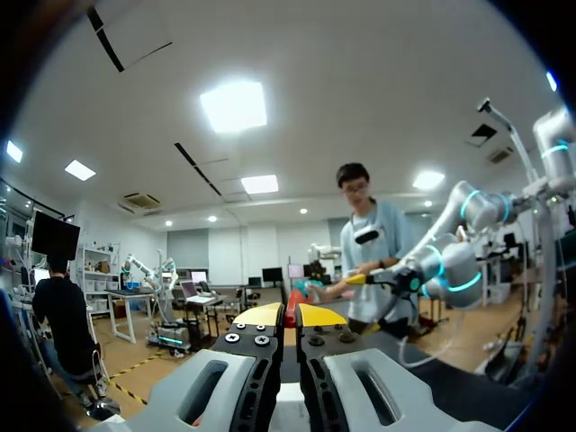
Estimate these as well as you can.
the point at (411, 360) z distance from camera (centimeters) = 38
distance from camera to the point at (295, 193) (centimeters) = 389
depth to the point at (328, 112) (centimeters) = 182
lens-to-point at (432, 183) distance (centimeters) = 360
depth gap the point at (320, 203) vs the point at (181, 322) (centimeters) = 216
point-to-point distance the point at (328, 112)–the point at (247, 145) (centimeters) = 109
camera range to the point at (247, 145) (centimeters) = 224
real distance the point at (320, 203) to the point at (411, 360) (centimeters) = 403
